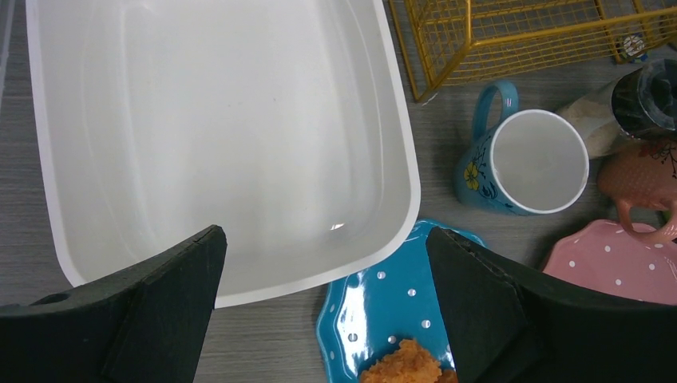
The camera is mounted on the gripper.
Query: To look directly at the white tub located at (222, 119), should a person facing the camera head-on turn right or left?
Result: right
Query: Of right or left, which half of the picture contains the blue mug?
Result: right
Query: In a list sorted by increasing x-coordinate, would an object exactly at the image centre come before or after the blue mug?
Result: before
